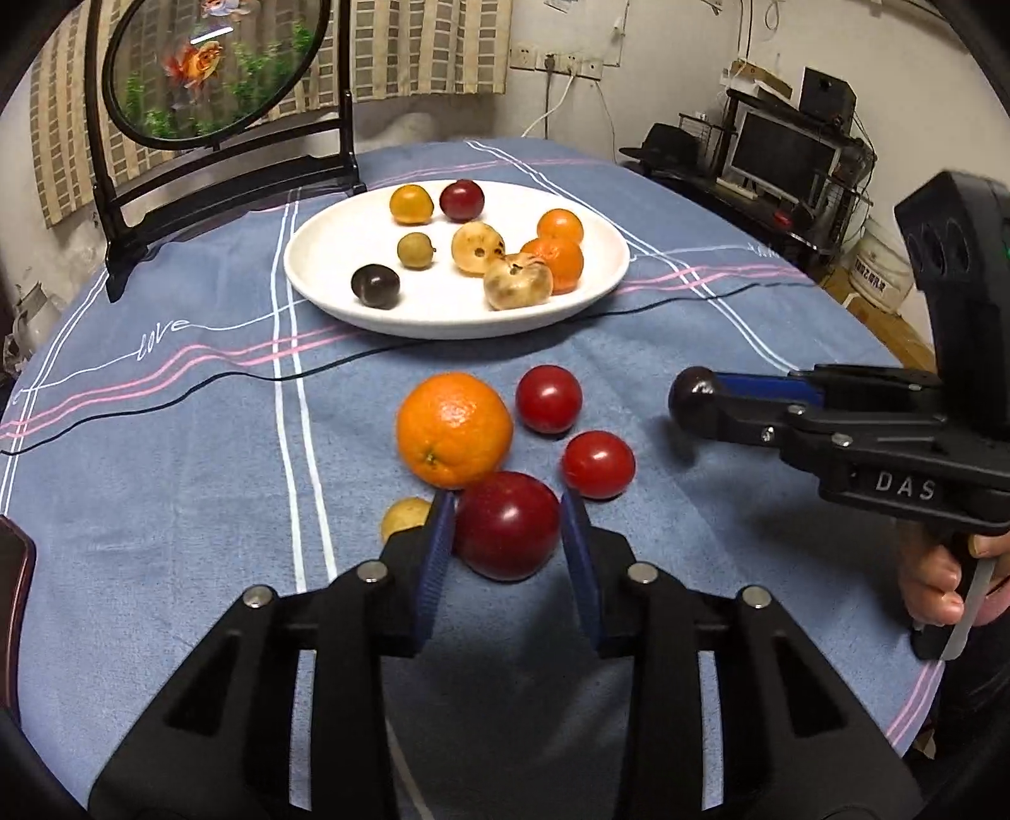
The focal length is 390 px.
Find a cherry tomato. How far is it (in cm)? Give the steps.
Pixel: (598, 464)
Edges: (566, 445), (629, 484)
Size in pixels = √((629 − 566)² + (484 − 445)²) = 74 px
True size ≈ 3.0 cm
Distance from the camera = focal length × true size / size in pixels = 390 × 3.0 / 74 = 15.8 cm
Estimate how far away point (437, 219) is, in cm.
33.4
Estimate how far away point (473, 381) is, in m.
0.15
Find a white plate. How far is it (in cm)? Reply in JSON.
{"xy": [329, 278], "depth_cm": 24.6}
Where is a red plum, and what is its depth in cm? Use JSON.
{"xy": [507, 525], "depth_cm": 11.6}
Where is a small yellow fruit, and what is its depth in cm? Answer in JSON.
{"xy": [404, 515], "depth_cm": 12.6}
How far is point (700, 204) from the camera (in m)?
0.99
